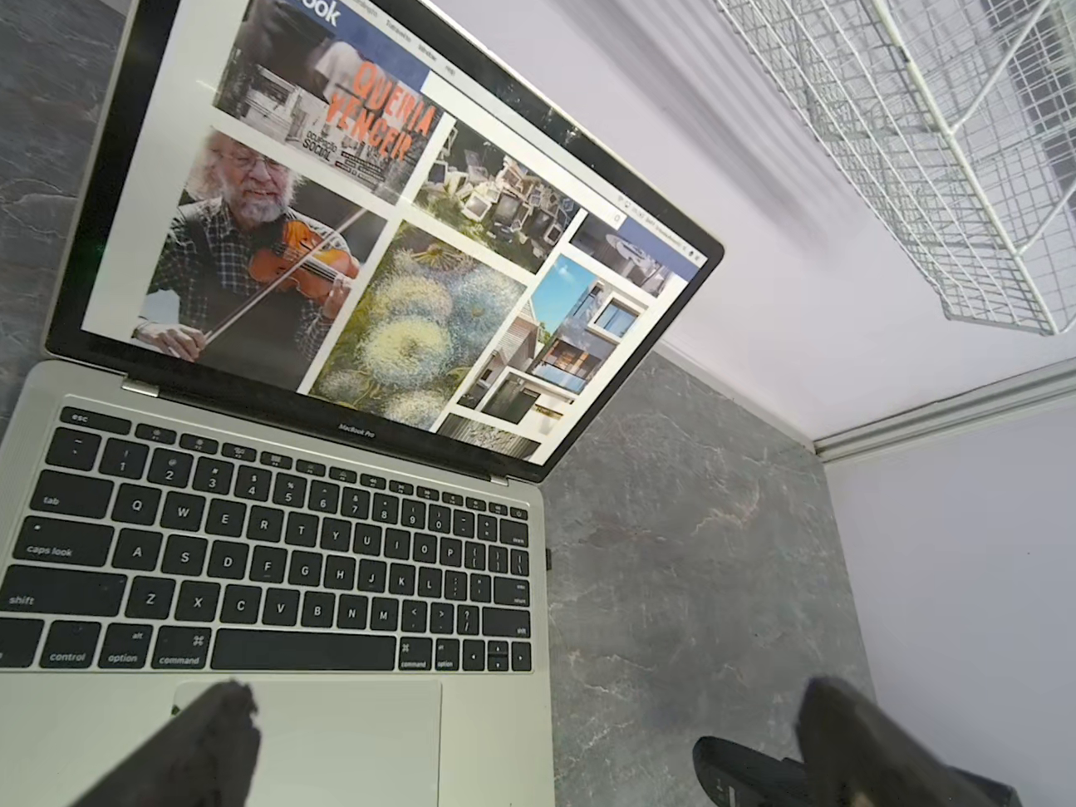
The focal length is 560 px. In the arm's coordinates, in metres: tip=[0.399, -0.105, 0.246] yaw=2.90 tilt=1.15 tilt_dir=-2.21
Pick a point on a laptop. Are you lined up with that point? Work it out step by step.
Laptop: pixel (372, 278)
Where the gripper would land if lowered straight down: (177, 737)
Gap right in the picture ≈ 0.016 m
Gap up in the picture ≈ 0.186 m
Picture right, in the arm's axes = (cos(yaw), sin(yaw)) = (cos(2.90), sin(2.90)) = (-0.971, 0.239)
Picture up, in the arm's axes = (-sin(yaw), cos(yaw)) = (-0.239, -0.971)
Move = gap right · picture right + gap up · picture up = 0.016 · (-0.971, 0.239) + 0.186 · (-0.239, -0.971) = (-0.060, -0.177) m
Goal = tip + move = (0.399, -0.105) + (-0.060, -0.177) = (0.339, -0.282) m
Length of the move = √((-0.060)² + (-0.177)²) = 0.187 m
Lined up (within 0.02 m)? 0.187 ≥ 0.02, so no
